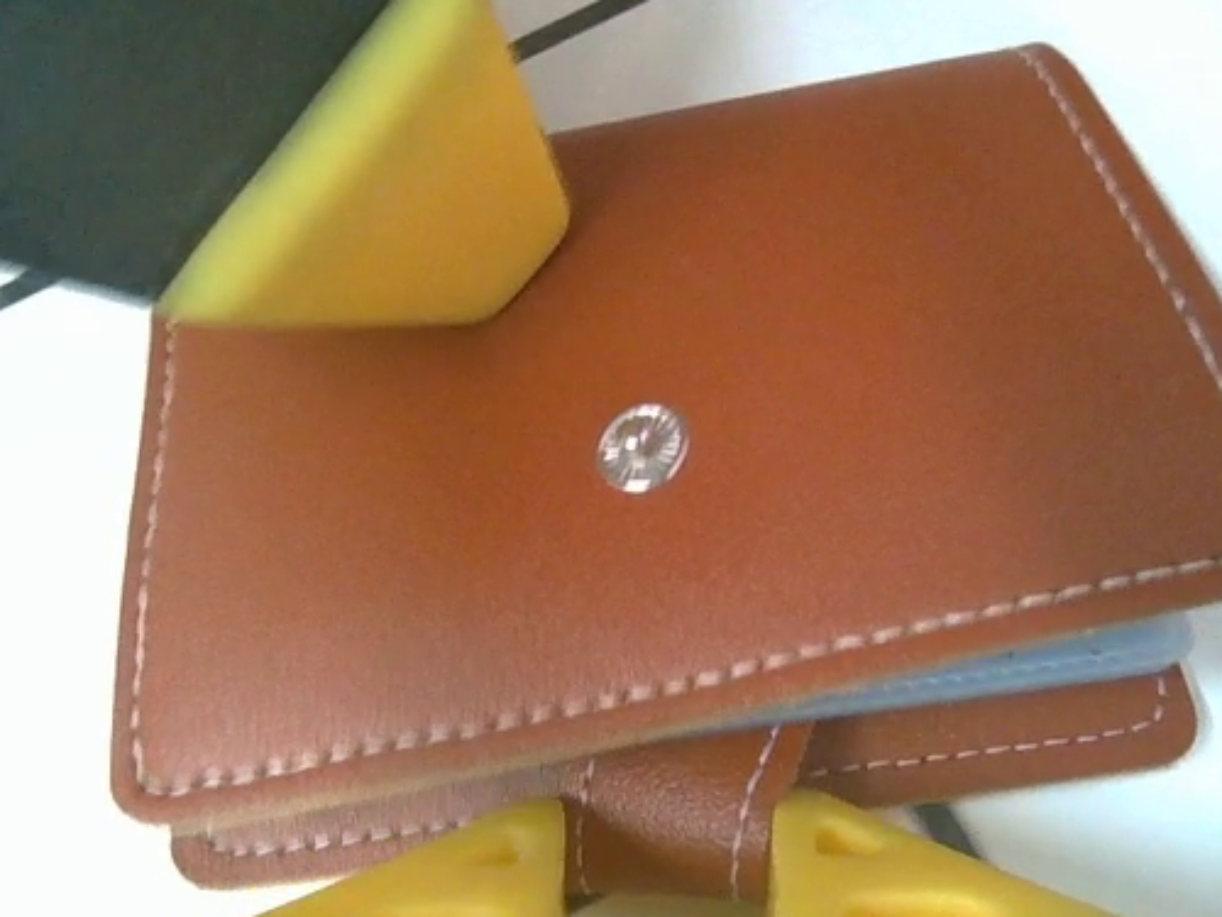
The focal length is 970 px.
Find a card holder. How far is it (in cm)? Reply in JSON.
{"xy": [981, 426], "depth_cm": 8.2}
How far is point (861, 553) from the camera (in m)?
0.079
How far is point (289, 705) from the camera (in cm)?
8.4
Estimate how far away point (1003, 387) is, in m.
0.084
